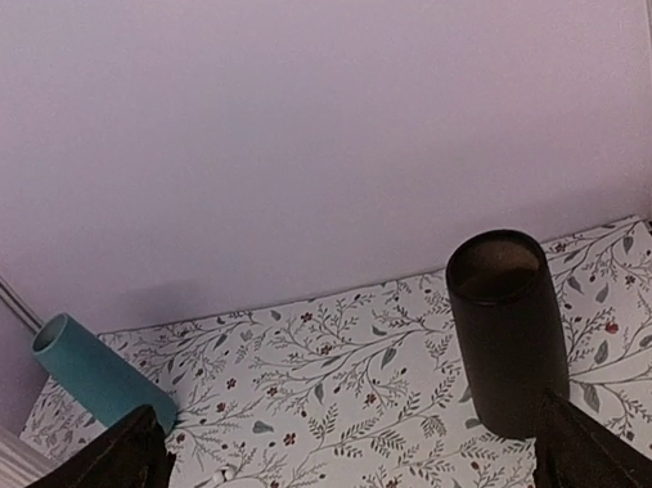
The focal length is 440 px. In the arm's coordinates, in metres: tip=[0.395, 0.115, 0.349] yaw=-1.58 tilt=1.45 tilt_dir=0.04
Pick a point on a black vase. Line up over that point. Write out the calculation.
Black vase: at (498, 276)
Where the gripper would land: below the picture
Error right in the picture ≈ 0.061 m
Error up in the picture ≈ 0.179 m
Picture right, in the arm's axes = (cos(yaw), sin(yaw)) = (cos(-1.58), sin(-1.58)) = (-0.009, -1.000)
Picture up, in the arm's axes = (-sin(yaw), cos(yaw)) = (1.000, -0.009)
Move = error right × picture right + error up × picture up = 0.061 × (-0.009, -1.000) + 0.179 × (1.000, -0.009) = (0.178, -0.063) m
New position = tip + move = (0.395, 0.115) + (0.178, -0.063) = (0.573, 0.052) m
Distance to move = √(0.178² + (-0.063)²) = 0.189 m
Lined up before moving (within 0.02 m)? 0.189 ≥ 0.02, so no
